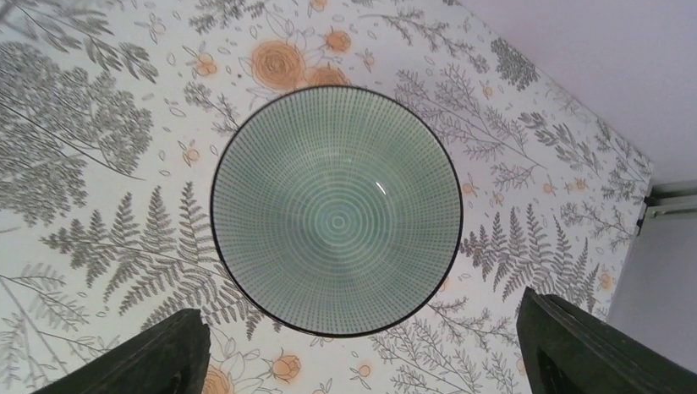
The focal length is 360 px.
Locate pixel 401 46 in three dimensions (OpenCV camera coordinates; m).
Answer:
(0.046, -0.130, 0.313)

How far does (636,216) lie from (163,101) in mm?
448

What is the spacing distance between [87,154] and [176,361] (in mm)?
212

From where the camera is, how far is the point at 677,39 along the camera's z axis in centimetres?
26.9

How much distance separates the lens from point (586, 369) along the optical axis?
68 millimetres

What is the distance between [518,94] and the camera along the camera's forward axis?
34.3cm

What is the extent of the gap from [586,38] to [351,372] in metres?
0.34

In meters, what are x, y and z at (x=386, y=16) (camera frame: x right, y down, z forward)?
(0.033, -0.156, 0.312)

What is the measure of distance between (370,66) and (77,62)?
20.7 centimetres

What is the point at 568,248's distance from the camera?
0.34 m

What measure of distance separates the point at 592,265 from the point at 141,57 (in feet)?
1.38

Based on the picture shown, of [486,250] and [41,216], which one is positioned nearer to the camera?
[41,216]

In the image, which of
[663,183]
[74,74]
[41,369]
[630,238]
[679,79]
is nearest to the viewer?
[41,369]

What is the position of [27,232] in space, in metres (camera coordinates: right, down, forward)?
(-0.193, 0.021, 0.220)

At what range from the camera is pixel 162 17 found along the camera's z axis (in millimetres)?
259

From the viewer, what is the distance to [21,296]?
0.704 feet

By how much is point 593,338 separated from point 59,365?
273 millimetres

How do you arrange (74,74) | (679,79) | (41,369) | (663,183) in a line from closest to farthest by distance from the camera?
(41,369)
(74,74)
(679,79)
(663,183)

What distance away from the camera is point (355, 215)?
258 mm

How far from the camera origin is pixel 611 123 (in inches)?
14.49

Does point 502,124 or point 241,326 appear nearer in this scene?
point 241,326

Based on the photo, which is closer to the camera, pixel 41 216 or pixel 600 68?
pixel 41 216

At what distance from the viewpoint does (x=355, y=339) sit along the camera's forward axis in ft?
0.88
